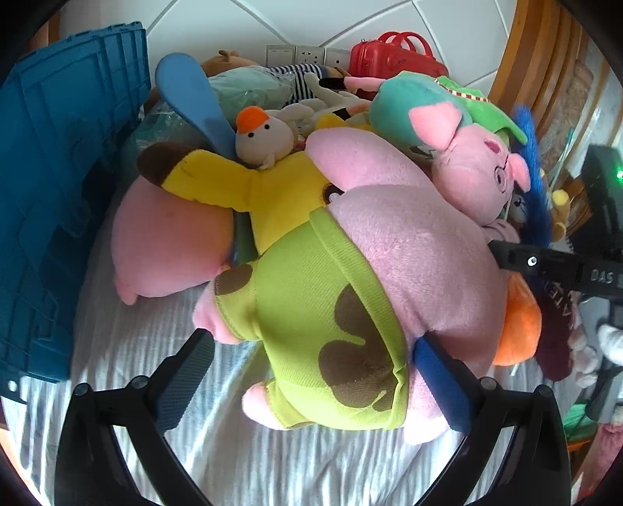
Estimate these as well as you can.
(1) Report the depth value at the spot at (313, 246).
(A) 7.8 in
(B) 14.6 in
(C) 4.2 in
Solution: C
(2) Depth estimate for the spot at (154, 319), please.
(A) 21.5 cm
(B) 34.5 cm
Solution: A
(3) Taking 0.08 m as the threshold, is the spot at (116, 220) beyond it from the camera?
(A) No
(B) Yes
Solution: B
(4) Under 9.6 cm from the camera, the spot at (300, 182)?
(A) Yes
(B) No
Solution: B
